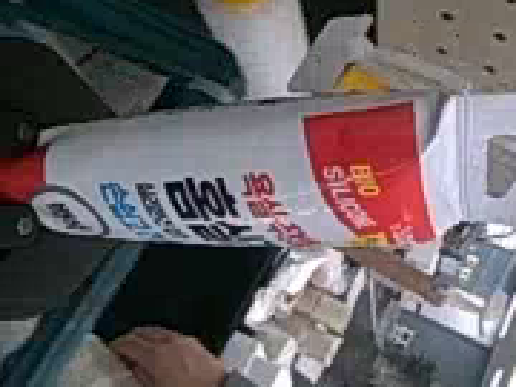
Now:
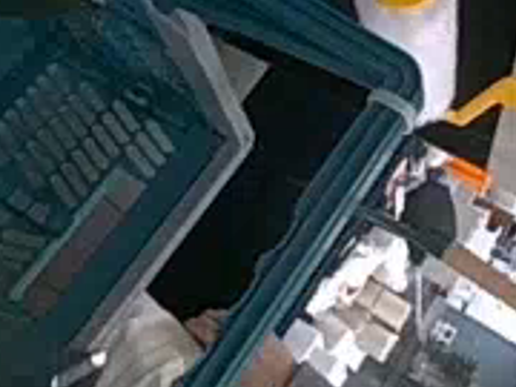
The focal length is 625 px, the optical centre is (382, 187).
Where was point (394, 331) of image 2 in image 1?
[338, 334]
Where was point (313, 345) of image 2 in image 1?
[254, 356]
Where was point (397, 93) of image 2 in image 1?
[214, 80]
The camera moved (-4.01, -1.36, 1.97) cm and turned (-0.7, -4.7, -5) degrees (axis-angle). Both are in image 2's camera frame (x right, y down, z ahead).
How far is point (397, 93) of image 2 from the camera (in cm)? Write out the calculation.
Match in image 1: (214, 80)
Lens distortion: small
With the camera's turn undone = (214, 80) rotated by (0.7, 4.7, 5) degrees = (278, 62)
Disparity in x = 278 - 397 = -119 px
Pixels from centre = 278 - 382 = -104 px
Depth = (focal length * move right - pixels from centre * move ahead) / disparity = (625 * (-4.01) - (-104) * 1.97) / (-119) = (-2506.25 - (-204.88)) / (-119) = -2301.37 / (-119) = 19.3 cm
